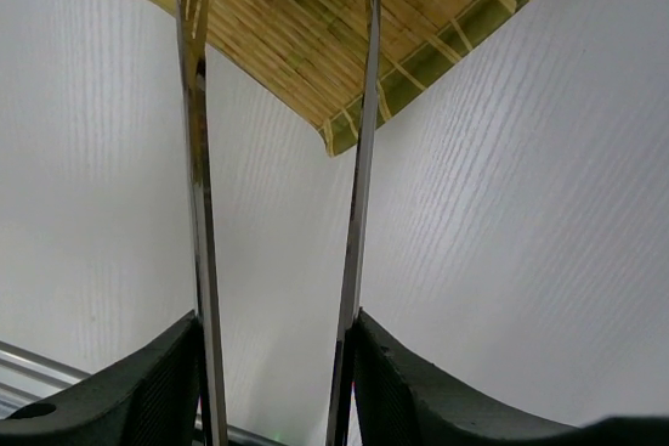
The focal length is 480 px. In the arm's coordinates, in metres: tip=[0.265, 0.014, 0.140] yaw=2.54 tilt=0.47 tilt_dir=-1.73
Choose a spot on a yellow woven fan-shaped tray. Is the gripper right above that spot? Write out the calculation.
Yellow woven fan-shaped tray: at (294, 32)
Going straight down, the gripper lands at: (328, 185)
Error right in the image ≈ -0.016 m
Error up in the image ≈ 0.078 m
Image right, in the arm's axes = (cos(yaw), sin(yaw)) = (cos(2.54), sin(2.54)) = (-0.824, 0.566)
Image up, in the arm's axes = (-sin(yaw), cos(yaw)) = (-0.566, -0.824)
Move = error right × image right + error up × image up = -0.016 × (-0.824, 0.566) + 0.078 × (-0.566, -0.824) = (-0.031, -0.073) m
New position = tip + move = (0.265, 0.014) + (-0.031, -0.073) = (0.234, -0.059) m
Length of the move = √((-0.031)² + (-0.073)²) = 0.079 m
Lined up (within 0.02 m)? 0.079 ≥ 0.02, so no
